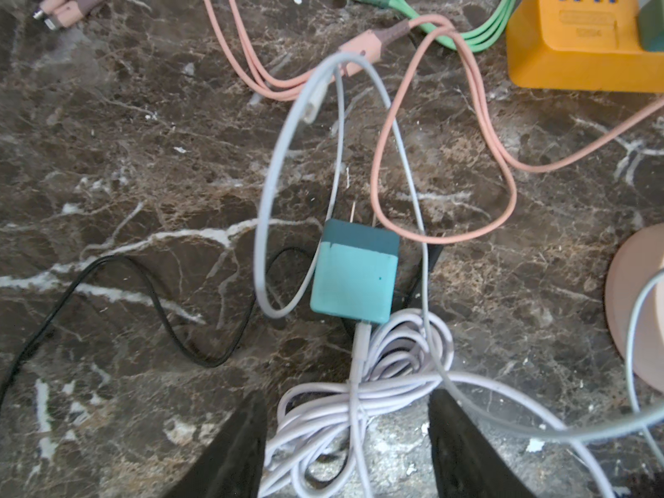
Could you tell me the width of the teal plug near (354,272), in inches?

1.6in

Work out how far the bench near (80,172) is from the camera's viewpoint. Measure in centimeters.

16.5cm

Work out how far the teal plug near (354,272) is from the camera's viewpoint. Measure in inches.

5.5in

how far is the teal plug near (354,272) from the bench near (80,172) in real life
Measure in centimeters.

17.2cm

